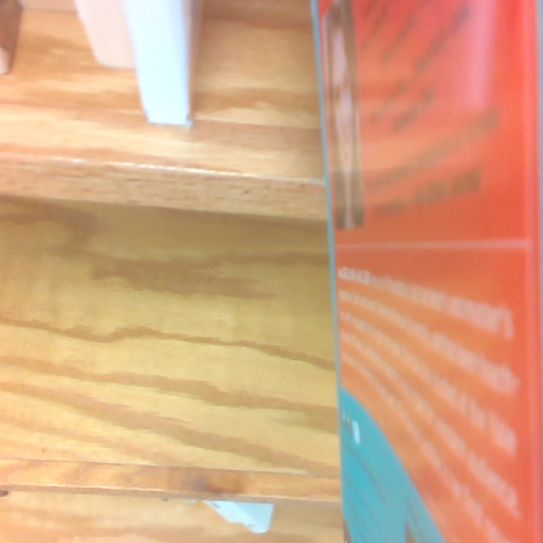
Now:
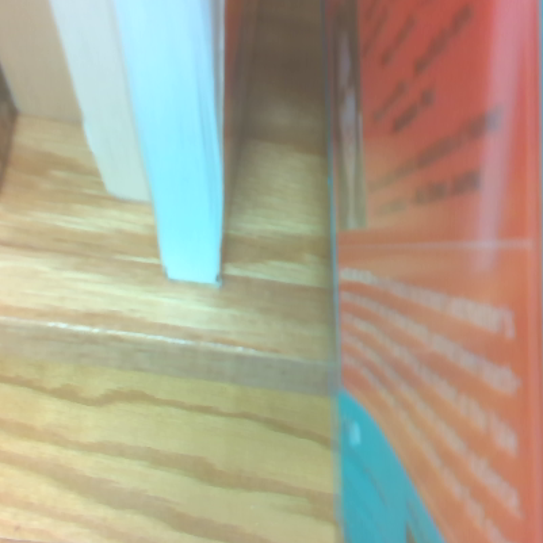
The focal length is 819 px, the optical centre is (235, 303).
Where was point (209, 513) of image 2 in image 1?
[216, 429]
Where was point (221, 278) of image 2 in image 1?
[191, 120]
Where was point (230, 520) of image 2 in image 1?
[236, 434]
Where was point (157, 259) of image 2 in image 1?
[139, 110]
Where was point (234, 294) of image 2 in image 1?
[202, 132]
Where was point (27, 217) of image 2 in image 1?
[35, 84]
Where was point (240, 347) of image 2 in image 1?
[208, 169]
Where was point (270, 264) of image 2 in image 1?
[230, 110]
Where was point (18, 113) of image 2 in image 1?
[23, 8]
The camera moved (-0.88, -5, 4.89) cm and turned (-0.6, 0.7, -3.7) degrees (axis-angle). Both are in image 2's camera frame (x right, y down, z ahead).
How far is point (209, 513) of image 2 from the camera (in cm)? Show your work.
Match in image 1: (216, 429)
Lens distortion: small
Corrected for the turn = (216, 429) rotated by (0.6, -0.7, 3.7) degrees = (198, 418)
Parallax in y = 418 - 513 = -95 px
Pixels from centre = 418 - 303 = 115 px
Depth = (focal length * move down - pixels from centre * move ahead) / parallax = (819 * (-5) - 115 * 4.89) / (-95) = (-4095 - 562.35) / (-95) = -4657.35 / (-95) = 49.0 cm
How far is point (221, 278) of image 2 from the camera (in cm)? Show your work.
Match in image 1: (191, 120)
Lens distortion: small
Corrected for the turn = (191, 120) rotated by (0.6, -0.7, 3.7) degrees = (193, 108)
Parallax in y = 108 - 278 = -170 px
Pixels from centre = 108 - 303 = -195 px
Depth = (focal length * move down - pixels from centre * move ahead) / parallax = (819 * (-5) - (-195) * 4.89) / (-170) = (-4095 - (-953.55)) / (-170) = -3141.45 / (-170) = 18.5 cm
